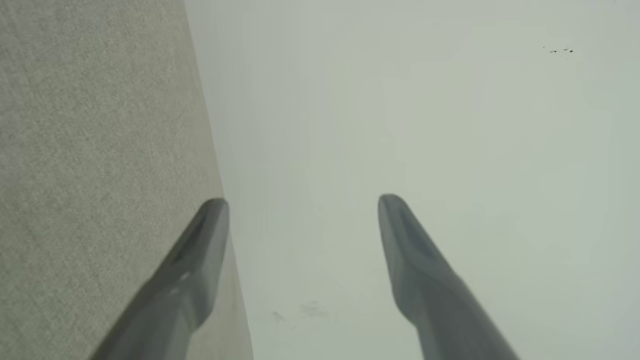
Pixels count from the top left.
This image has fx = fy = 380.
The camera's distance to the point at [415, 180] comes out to 28.6 inches.
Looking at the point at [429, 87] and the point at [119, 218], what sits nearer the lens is the point at [119, 218].
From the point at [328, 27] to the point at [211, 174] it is 12.2 inches.
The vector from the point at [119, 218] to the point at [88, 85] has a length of 3.1 inches.
